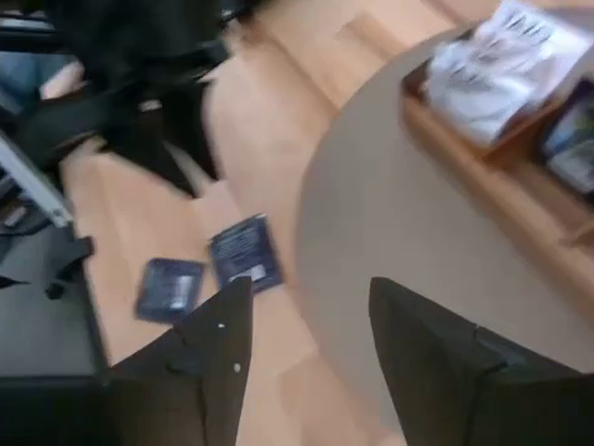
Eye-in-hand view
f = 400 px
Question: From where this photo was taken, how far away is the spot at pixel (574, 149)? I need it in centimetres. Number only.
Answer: 27.6

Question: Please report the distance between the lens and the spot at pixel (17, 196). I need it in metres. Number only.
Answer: 0.562

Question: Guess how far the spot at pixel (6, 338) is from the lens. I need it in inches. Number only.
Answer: 64.3

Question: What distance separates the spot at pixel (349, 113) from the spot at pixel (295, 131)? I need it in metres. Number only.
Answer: 0.059

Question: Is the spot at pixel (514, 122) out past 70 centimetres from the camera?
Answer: nope

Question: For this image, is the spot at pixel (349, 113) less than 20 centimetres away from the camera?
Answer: nope

